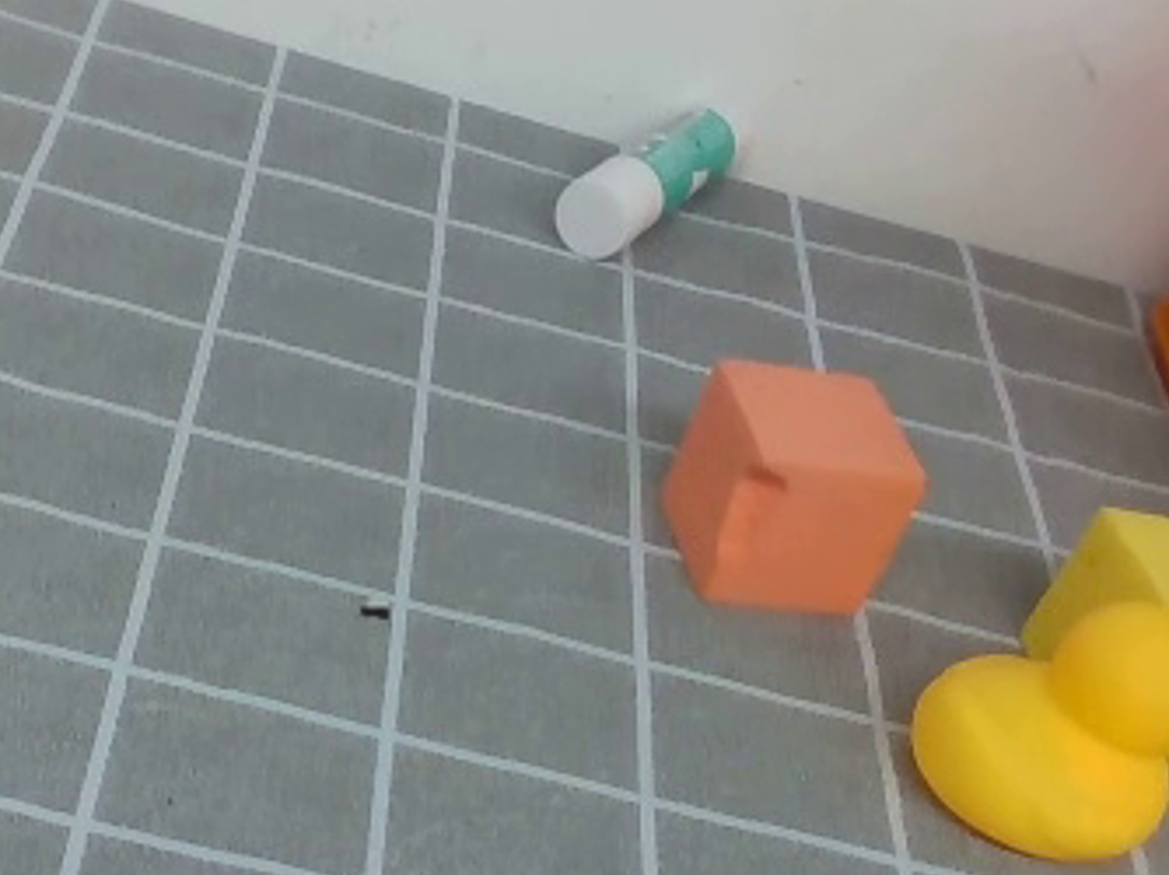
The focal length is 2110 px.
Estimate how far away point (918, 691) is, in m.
0.444
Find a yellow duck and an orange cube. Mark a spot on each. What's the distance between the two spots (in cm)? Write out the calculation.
Yellow duck: at (1048, 754), depth ≈ 39.9 cm
Orange cube: at (799, 484), depth ≈ 43.0 cm
Offset across the image ≈ 6.7 cm
Depth offset = 43.0 − 39.9 = 3.1 cm
Total distance = √(offset across the image² + depth offset²) = √(6.7² + 3.1²) = 7.4 cm
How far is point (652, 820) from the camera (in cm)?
39.2
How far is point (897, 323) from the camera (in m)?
0.571
